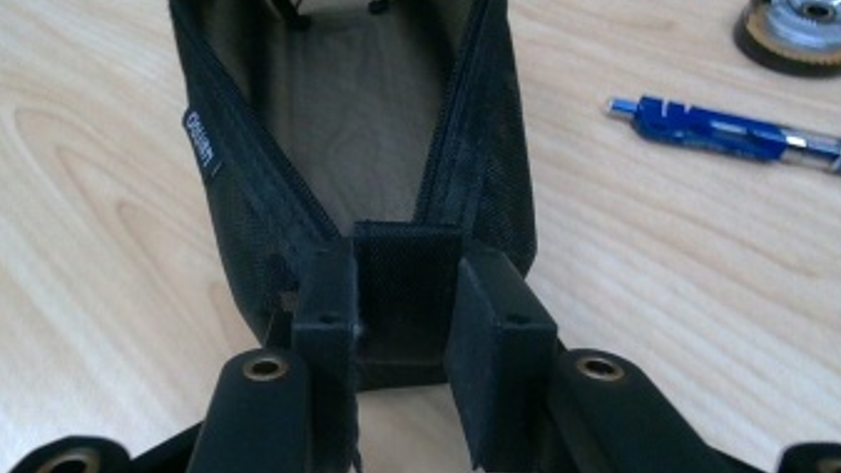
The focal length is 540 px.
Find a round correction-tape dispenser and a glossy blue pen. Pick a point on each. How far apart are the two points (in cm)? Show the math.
Round correction-tape dispenser: at (812, 18), depth ~ 21.4 cm
Glossy blue pen: at (750, 138), depth ~ 19.2 cm
Offset across the image ~ 6.7 cm
Depth offset = 21.4 - 19.2 = 2.2 cm
Total distance = sqrt(offset across the image**2 + depth offset**2) = sqrt(6.7**2 + 2.2**2) = 7.1 cm
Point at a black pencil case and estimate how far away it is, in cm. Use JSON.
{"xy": [357, 125], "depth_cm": 22.2}
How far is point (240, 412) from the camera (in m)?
0.06
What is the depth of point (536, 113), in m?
0.22
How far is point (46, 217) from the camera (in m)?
0.21
